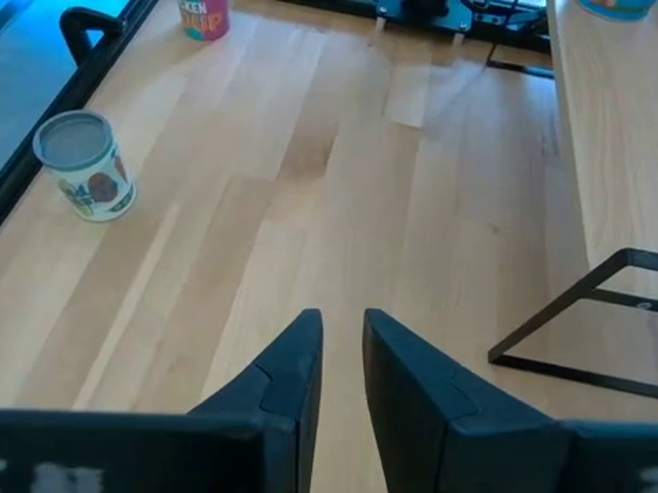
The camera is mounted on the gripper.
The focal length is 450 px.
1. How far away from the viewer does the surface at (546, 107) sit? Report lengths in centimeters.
57.1 cm
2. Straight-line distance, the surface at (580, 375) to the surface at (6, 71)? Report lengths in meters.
2.196 m
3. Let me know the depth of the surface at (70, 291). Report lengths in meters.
0.385 m
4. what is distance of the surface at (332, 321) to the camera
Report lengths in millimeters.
398 mm
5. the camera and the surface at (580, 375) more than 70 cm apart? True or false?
false
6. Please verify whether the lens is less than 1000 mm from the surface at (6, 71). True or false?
false
